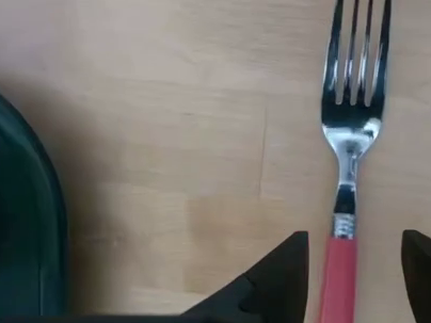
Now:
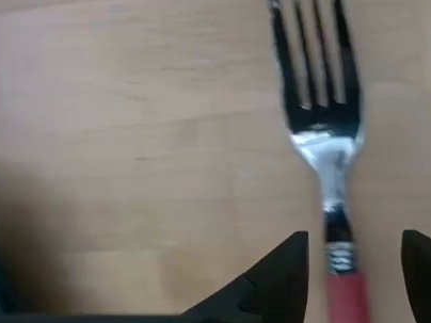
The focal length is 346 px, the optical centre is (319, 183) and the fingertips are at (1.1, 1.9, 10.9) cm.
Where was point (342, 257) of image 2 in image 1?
[345, 225]
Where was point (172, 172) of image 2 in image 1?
[213, 131]
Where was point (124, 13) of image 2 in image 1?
out of view
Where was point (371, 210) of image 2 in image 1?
[373, 193]
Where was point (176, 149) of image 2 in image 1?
[221, 113]
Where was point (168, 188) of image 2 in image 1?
[207, 144]
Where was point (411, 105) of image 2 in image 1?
[420, 118]
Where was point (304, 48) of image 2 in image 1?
[350, 52]
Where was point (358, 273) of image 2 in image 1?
[355, 239]
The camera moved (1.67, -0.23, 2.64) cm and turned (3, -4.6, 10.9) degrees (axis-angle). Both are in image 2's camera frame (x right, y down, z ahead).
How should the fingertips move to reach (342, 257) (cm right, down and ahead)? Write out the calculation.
Same point in image 1: (345, 225)
Lens distortion: small
Without the rotation = (345, 225) rotated by (-3, 4.6, -10.9) degrees = (383, 235)
Shift in x = 383 − 342 = 41 px
Pixels from centre = 383 − 319 = 64 px
Depth = (focal length × move right − pixels from centre × move ahead) ÷ shift = (346 × 1.67 − 64 × 2.64) ÷ 41 = (577.82 − 168.96) ÷ 41 = 408.86 ÷ 41 = 10.0 cm
Right of the camera = (x − centre x) × depth ÷ focal length = (342 − 319) × 10.0 ÷ 346 = 0.7 cm
Down from the camera = (y − centre y) × depth ÷ focal length = (257 − 183) × 10.0 ÷ 346 = 2.1 cm
From the fingertips = (right, down, depth) − fingertips = (0.7, 2.1, 10.0) − (1.1, 1.9, 10.9) = (-0.4, 0.2, -0.9) cm
Is that point where the fingertips would close? yes
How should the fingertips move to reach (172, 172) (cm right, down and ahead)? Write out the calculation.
Same point in image 1: (213, 131)
Lens distortion: small
Without the rotation = (213, 131) rotated by (-3, 4.6, -10.9) degrees = (237, 168)
Shift in x = 237 − 172 = 65 px
Pixels from centre = 237 − 319 = -82 px
Depth = (focal length × move right − pixels from centre × move ahead) ÷ shift = (346 × 1.67 − (-82) × 2.64) ÷ 65 = (577.82 − (-216.48)) ÷ 65 = 794.3 ÷ 65 = 12.2 cm
Right of the camera = (x − centre x) × depth ÷ focal length = (172 − 319) × 12.2 ÷ 346 = -5.2 cm
Down from the camera = (y − centre y) × depth ÷ focal length = (172 − 183) × 12.2 ÷ 346 = -0.4 cm
From the fingertips = (right, down, depth) − fingertips = (-5.2, -0.4, 12.2) − (1.1, 1.9, 10.9) = (-6.3, -2.3, 1.3) cm
Is that point where the fingertips would close? no
